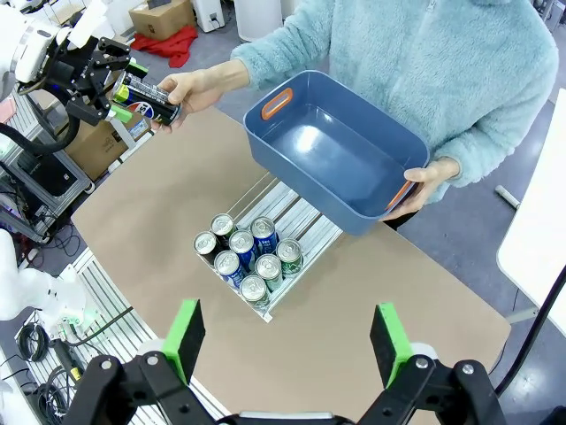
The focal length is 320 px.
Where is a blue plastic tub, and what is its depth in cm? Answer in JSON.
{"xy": [337, 150], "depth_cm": 58.8}
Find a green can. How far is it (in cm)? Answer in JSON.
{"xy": [289, 252], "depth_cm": 63.0}
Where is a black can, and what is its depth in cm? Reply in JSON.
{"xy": [142, 97], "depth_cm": 43.2}
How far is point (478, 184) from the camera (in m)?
1.852
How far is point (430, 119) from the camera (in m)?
0.544
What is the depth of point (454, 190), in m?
1.839
